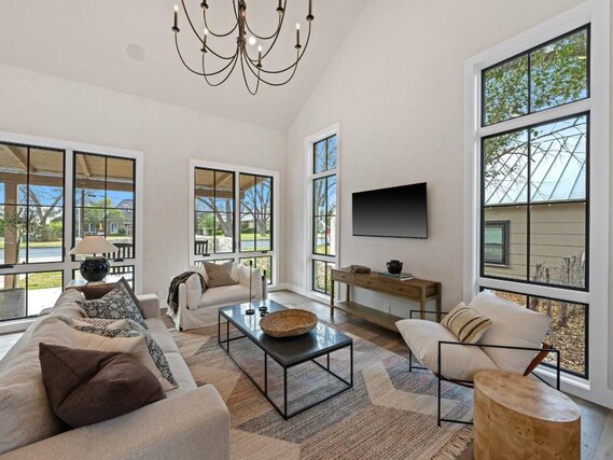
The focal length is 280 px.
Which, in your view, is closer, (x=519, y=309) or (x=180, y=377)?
(x=180, y=377)

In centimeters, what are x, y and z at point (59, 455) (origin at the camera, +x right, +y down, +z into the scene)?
(-81, 73, 87)

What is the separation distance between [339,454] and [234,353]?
1.50m

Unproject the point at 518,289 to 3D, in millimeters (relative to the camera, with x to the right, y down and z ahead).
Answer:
(1961, 551, 2675)

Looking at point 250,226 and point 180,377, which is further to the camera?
point 250,226

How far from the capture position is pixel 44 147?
346cm

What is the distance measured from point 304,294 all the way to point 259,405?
3.14 meters

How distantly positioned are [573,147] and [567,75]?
2.01 feet

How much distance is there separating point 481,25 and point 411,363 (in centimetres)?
337

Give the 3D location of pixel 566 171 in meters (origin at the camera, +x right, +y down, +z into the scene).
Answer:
(2.18, -0.49, 2.45)

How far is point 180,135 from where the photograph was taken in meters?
4.45

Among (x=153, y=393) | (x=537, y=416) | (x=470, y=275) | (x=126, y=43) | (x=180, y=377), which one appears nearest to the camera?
(x=153, y=393)

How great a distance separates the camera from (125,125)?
398cm

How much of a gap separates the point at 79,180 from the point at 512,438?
511 cm

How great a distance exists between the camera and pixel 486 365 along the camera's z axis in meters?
1.93

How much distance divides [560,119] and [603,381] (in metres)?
2.08

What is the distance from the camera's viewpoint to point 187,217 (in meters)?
4.53

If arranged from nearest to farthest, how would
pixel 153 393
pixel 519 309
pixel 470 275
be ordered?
1. pixel 153 393
2. pixel 519 309
3. pixel 470 275

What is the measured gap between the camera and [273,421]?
188 cm

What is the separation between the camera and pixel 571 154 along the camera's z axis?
2.42 m

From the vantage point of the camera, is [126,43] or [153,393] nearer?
[153,393]

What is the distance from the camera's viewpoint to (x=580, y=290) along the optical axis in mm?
2340

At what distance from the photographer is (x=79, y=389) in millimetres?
974
